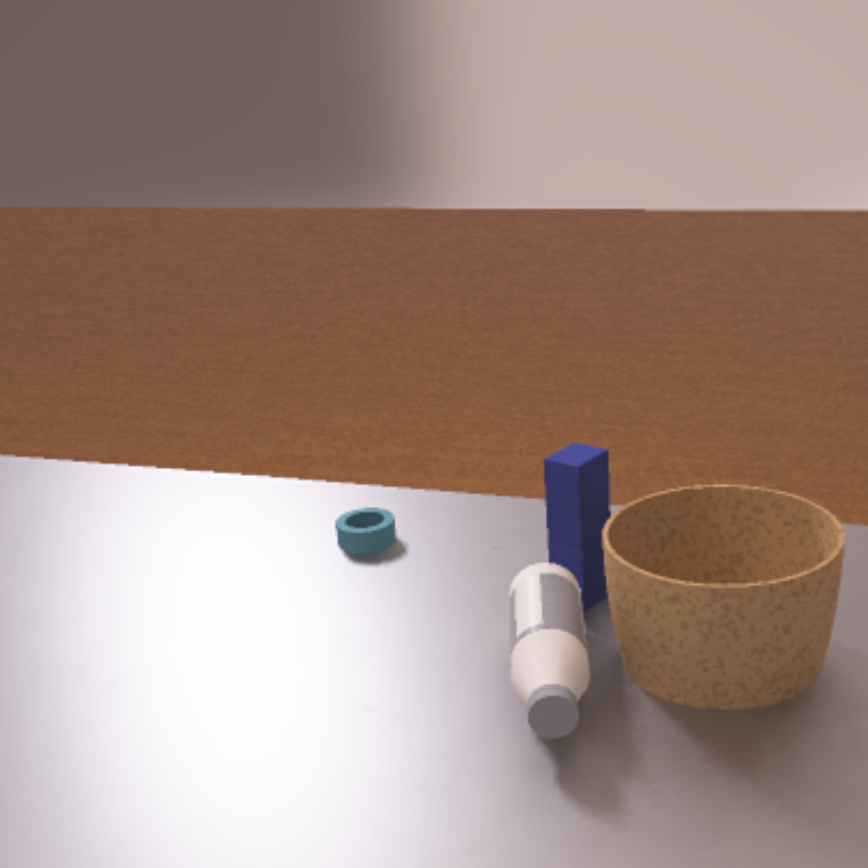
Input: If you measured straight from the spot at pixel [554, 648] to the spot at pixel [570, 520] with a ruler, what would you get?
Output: 0.136 m.
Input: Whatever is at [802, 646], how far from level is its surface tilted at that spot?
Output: 83°.
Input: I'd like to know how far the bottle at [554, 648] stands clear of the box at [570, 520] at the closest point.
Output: 0.015 m.
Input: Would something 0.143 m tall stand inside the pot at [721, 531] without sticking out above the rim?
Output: No.
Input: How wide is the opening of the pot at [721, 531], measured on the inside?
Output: 0.145 m.
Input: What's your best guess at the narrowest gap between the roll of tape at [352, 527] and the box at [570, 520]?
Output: 0.168 m.
